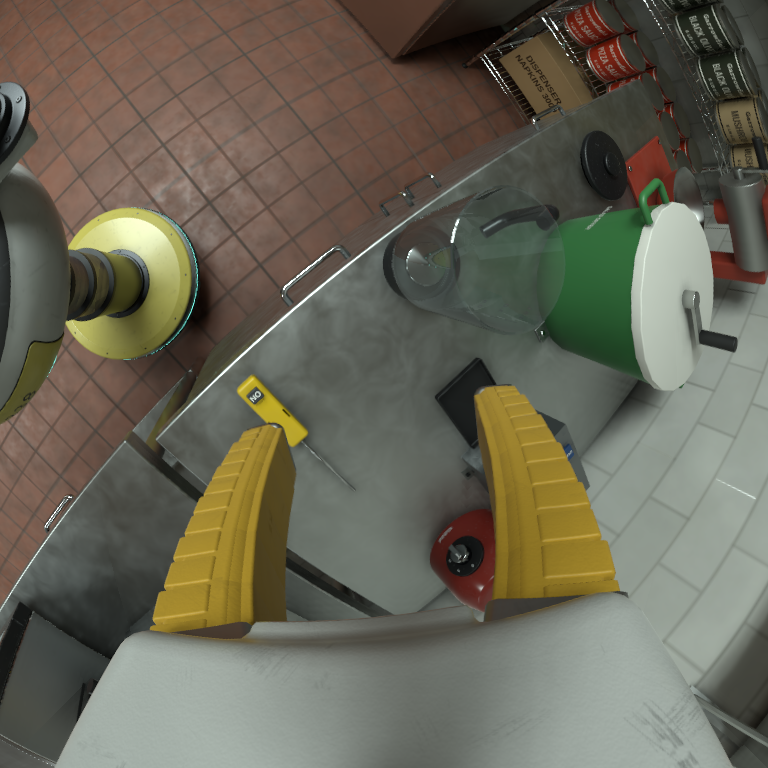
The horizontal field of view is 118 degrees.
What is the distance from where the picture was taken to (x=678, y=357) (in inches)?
17.74

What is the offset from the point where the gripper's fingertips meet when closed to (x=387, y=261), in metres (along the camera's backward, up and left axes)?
(-0.295, 0.181, -0.006)

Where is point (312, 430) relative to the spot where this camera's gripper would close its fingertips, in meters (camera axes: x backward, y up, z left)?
(-0.337, -0.040, 0.097)

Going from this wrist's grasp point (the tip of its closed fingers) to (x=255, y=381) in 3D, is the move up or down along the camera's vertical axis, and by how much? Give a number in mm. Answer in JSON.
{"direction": "up", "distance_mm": 27}

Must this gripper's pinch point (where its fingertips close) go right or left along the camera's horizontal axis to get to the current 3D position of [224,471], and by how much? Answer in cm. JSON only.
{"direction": "left", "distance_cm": 5.6}

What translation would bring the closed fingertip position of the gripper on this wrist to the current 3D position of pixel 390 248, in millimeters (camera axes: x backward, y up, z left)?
(-291, 198, -9)

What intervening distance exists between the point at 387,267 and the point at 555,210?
8.70 inches

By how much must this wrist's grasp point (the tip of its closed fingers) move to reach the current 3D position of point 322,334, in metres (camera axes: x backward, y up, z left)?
(-0.308, 0.088, 0.078)

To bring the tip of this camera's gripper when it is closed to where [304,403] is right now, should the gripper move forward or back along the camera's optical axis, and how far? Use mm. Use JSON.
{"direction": "forward", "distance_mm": 323}

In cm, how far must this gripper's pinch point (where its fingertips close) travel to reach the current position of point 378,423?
37.2

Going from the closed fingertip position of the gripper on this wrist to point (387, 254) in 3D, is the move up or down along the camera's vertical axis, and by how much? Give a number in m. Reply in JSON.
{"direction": "up", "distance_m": 0.191}

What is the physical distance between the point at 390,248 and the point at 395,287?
5.2 centimetres

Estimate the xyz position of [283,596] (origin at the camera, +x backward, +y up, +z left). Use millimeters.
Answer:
(-94, -62, 29)

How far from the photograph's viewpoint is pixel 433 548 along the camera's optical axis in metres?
0.63

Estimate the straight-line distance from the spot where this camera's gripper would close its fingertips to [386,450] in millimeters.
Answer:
395

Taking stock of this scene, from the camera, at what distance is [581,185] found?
1.854 feet

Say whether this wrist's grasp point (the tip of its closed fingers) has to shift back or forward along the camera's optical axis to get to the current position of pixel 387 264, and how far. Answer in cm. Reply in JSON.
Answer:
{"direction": "forward", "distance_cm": 29.7}

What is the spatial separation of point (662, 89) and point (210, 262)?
183.5cm

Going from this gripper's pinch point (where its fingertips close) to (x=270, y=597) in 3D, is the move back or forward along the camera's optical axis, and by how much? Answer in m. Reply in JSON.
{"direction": "back", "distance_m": 0.086}

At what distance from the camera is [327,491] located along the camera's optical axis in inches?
21.13
